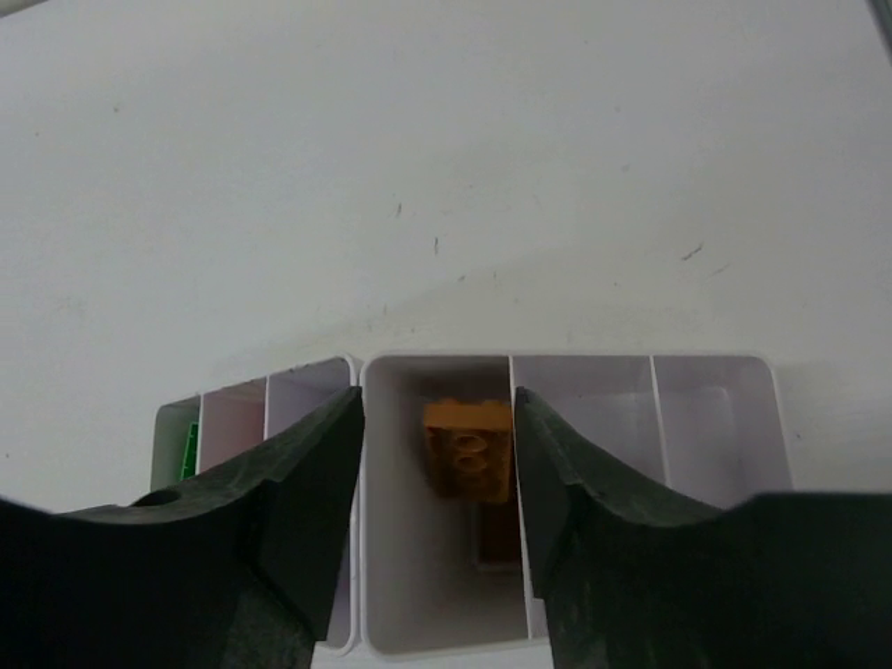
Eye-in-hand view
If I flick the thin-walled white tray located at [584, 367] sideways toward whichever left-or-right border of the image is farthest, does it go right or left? Left.
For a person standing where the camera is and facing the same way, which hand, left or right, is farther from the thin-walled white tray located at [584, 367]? Left.
